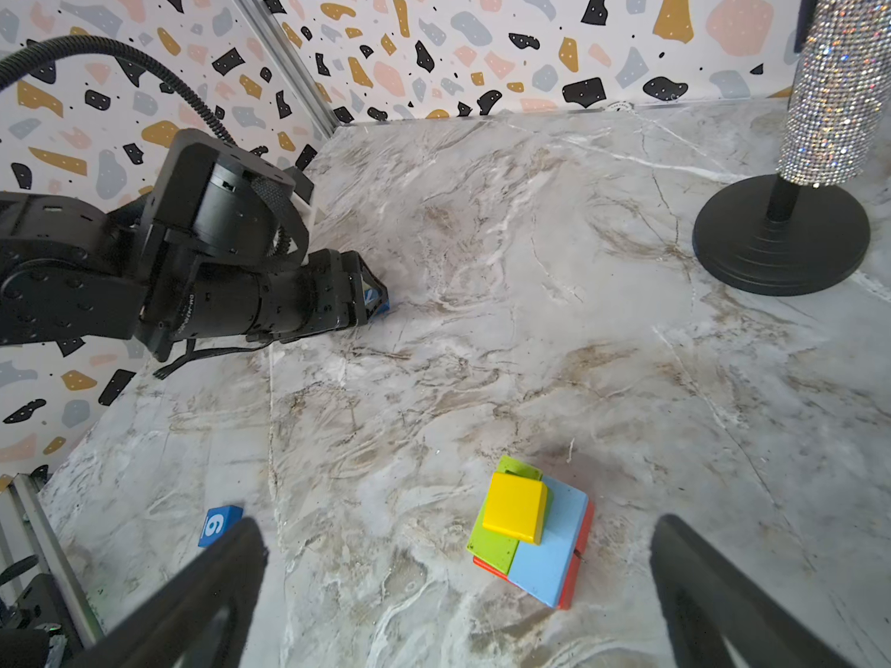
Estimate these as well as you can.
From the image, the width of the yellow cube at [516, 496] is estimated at 3.3 cm.
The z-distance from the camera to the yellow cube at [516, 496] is 22.4 cm.
